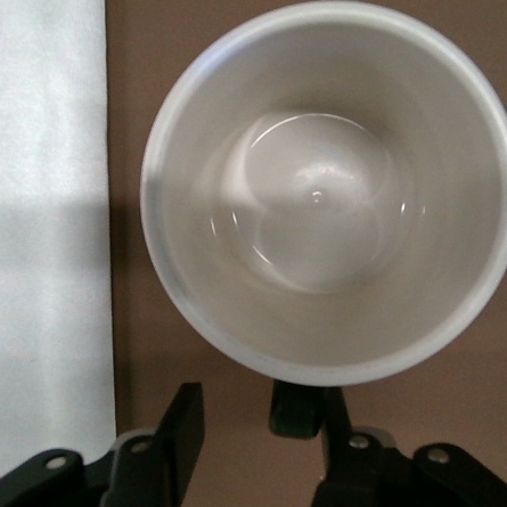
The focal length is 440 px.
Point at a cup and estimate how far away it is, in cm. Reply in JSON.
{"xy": [330, 189], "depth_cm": 19.2}
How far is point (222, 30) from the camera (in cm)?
18.9
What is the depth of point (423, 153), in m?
0.16
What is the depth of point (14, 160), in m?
0.20
